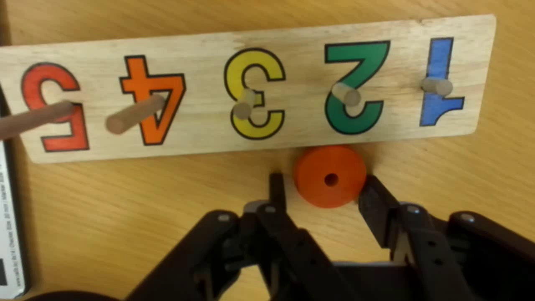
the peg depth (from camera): 109 mm
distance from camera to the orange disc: 153 mm
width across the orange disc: 37 mm
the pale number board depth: 138 mm
